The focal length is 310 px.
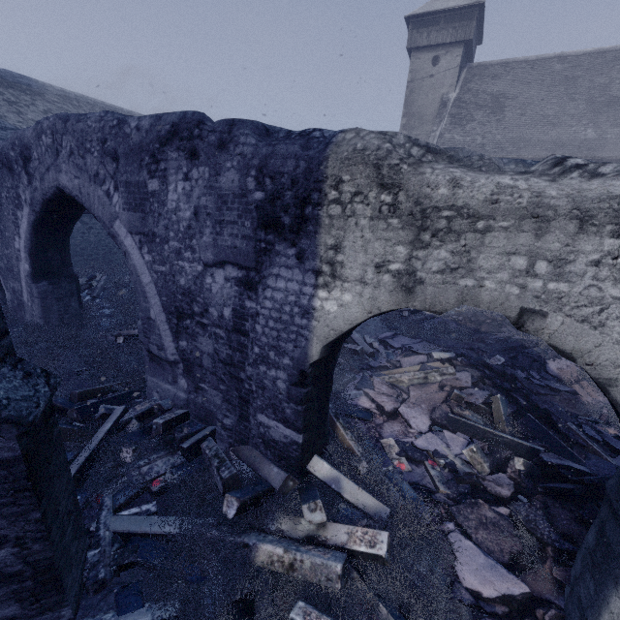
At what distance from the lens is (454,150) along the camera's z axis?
2705 mm

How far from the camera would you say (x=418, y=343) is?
904 cm

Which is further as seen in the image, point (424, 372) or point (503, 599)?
point (424, 372)

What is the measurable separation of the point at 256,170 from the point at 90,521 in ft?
14.7

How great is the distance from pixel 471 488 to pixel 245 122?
558 centimetres

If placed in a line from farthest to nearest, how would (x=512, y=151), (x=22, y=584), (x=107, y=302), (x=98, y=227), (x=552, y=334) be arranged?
(x=512, y=151) → (x=98, y=227) → (x=107, y=302) → (x=22, y=584) → (x=552, y=334)

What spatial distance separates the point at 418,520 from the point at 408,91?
24.2 metres

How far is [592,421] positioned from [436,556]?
5.02m

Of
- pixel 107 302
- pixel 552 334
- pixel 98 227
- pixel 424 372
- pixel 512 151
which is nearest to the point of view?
pixel 552 334

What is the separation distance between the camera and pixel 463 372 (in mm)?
6609

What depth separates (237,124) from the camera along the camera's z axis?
336cm

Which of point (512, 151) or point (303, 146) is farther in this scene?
point (512, 151)

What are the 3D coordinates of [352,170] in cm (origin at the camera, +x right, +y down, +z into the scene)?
(37, -123, 273)

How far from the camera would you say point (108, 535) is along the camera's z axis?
333 centimetres

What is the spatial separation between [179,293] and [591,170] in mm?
4441

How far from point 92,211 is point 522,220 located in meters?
5.98

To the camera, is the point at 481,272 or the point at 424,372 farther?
the point at 424,372

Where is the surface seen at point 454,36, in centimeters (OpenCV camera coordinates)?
(861, -1626, 1842)

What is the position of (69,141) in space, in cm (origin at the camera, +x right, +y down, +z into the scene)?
(-392, -274, 505)

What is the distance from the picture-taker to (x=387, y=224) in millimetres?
2664

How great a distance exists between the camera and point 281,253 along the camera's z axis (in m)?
3.33

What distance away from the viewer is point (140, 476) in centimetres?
412

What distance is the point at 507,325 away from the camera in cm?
1017
